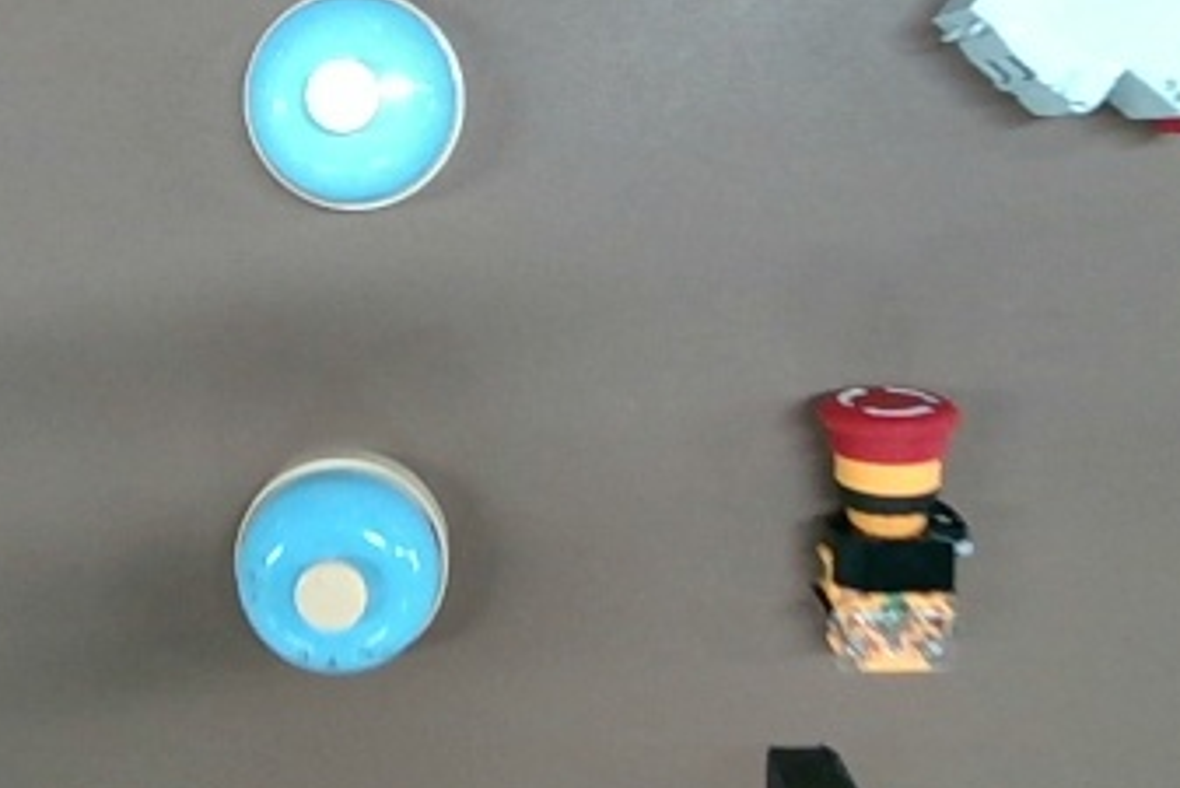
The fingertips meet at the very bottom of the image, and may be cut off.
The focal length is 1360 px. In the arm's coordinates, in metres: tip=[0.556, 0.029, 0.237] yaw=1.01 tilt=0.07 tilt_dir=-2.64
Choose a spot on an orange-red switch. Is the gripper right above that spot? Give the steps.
Orange-red switch: at (884, 530)
Spot straight below the gripper: (464, 414)
Offset right in the picture ≈ 0.119 m
Offset up in the picture ≈ -0.029 m
Picture right, in the arm's axes = (cos(yaw), sin(yaw)) = (cos(1.01), sin(1.01)) = (0.532, 0.847)
Picture up, in the arm's axes = (-sin(yaw), cos(yaw)) = (-0.847, 0.532)
Move = offset right · picture right + offset up · picture up = 0.119 · (0.532, 0.847) + (-0.029) · (-0.847, 0.532) = (0.088, 0.085) m
Target = tip + move = (0.556, 0.029) + (0.088, 0.085) = (0.644, 0.114) m
Length of the move = √(0.088² + 0.085²) = 0.122 m
Lined up (within 0.02 m)? 0.122 ≥ 0.02, so no
